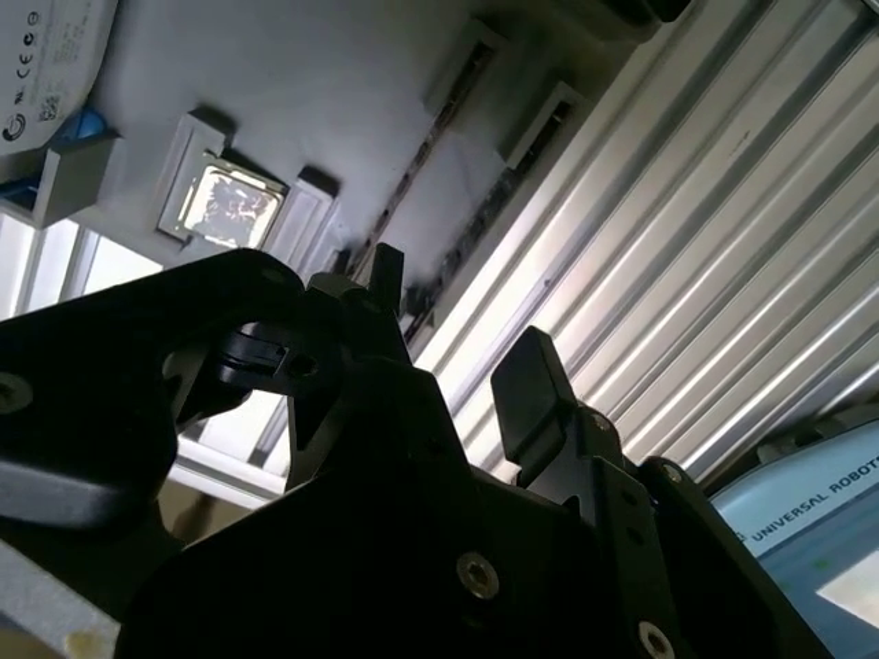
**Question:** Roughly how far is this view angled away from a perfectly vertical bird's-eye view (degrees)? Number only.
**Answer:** 31

